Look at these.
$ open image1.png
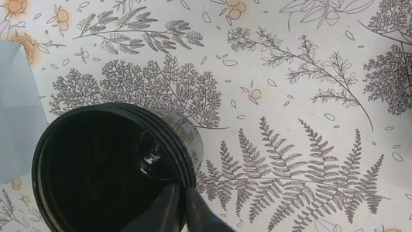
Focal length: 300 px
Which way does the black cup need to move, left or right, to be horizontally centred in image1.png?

Right

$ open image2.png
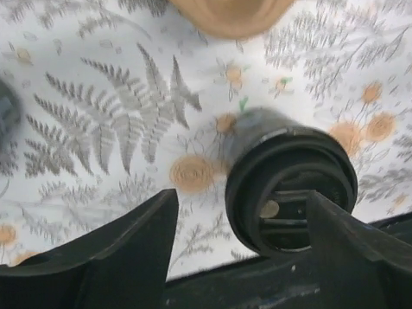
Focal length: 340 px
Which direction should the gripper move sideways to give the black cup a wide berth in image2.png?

Left

